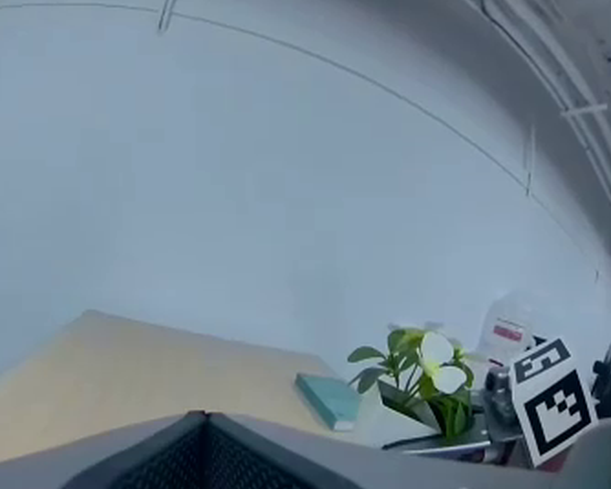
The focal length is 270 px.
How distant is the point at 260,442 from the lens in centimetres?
7.3

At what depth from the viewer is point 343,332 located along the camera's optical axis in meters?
1.288

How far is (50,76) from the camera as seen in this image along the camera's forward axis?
2.493ft

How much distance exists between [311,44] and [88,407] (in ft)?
5.248

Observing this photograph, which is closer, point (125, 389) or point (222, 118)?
point (125, 389)

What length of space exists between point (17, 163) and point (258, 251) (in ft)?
3.554

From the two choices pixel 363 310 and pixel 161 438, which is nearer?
pixel 161 438

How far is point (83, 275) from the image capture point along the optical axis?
2.703 feet

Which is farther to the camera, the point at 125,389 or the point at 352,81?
the point at 352,81

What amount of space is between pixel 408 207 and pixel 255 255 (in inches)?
31.95

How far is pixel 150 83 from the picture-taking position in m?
0.946

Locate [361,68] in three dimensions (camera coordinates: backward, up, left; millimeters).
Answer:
(-1354, 858, -320)

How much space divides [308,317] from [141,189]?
34.44 inches

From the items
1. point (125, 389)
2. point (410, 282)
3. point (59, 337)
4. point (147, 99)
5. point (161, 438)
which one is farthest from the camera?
point (410, 282)

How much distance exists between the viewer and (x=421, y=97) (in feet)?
4.965

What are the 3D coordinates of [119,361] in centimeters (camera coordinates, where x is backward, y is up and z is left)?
(-53.1, -28.8, 43.9)

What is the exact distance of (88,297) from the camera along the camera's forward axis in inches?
32.69

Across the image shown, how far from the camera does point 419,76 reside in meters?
1.523

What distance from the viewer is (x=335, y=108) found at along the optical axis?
4.198 ft

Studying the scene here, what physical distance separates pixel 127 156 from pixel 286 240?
0.725 m

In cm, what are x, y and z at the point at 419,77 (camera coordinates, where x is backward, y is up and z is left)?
(-152.1, 91.0, -67.9)

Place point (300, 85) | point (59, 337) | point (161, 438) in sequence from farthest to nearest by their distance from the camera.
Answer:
point (300, 85) > point (59, 337) > point (161, 438)

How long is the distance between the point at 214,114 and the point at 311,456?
1200 mm
